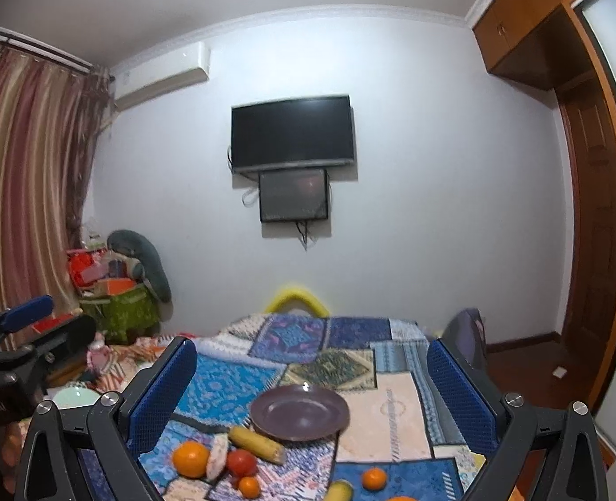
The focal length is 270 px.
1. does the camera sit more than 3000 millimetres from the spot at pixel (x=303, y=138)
No
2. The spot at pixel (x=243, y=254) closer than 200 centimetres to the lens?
Yes
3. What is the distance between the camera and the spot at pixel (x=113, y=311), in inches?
Roughly 51.4 inches.
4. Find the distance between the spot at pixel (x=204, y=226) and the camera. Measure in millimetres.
Its depth is about 1671 millimetres.
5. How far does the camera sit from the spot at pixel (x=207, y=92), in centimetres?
It's 158.0 centimetres away.
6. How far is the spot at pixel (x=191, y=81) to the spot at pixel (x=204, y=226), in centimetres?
The distance is about 107.6 centimetres.
